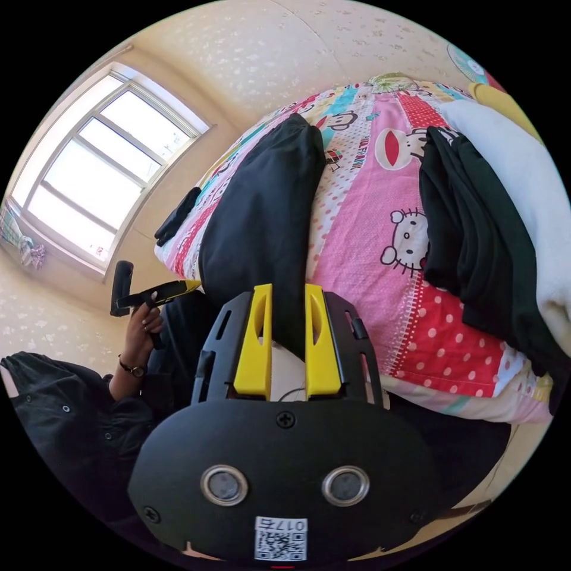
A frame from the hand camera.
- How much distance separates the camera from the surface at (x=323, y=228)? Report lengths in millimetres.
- 217 mm
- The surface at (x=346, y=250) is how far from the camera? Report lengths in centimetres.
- 18.5 cm
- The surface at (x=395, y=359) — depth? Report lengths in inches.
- 5.1 in
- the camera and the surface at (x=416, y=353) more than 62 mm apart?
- Yes
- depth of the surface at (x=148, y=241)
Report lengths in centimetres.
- 126.3 cm
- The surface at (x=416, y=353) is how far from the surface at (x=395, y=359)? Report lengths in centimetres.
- 2.1 cm
